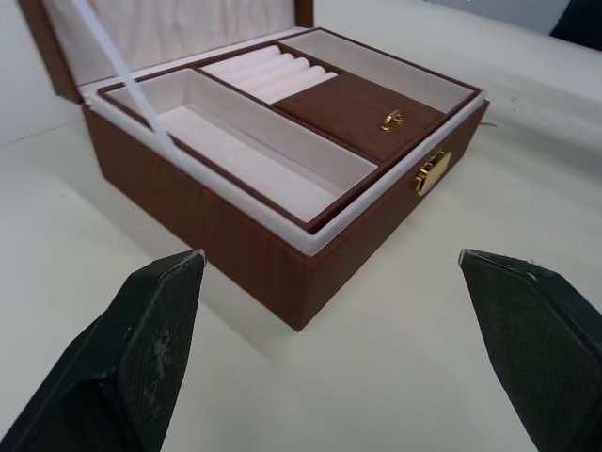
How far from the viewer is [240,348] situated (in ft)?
0.553

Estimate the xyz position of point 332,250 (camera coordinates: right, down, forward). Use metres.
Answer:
(0.013, 0.010, 0.152)

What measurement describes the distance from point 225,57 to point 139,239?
0.466 ft

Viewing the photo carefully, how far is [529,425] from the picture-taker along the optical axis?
0.239ft

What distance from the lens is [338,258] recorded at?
163 mm

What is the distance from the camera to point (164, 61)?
0.848ft

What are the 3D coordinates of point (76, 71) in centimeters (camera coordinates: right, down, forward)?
(-13.2, -9.0, 21.6)

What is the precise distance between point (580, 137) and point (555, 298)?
1.266 ft

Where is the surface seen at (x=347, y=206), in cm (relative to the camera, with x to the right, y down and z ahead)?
(2.1, -0.8, 16.6)

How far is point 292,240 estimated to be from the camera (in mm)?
148

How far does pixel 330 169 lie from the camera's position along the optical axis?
199 millimetres

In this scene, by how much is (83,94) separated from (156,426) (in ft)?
0.690

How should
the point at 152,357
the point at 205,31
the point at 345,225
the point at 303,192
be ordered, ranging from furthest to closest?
the point at 205,31 → the point at 303,192 → the point at 345,225 → the point at 152,357

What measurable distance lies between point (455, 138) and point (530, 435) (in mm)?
208

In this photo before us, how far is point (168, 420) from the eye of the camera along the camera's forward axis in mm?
73

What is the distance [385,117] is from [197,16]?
0.159m

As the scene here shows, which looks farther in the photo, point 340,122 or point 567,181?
point 567,181

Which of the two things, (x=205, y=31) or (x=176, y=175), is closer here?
(x=176, y=175)

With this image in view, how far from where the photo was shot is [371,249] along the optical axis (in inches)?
8.20

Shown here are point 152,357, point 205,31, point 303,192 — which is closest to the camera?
point 152,357

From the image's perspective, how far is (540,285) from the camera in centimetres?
7.2

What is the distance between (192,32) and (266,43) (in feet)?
0.184

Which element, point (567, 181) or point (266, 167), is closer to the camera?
point (266, 167)
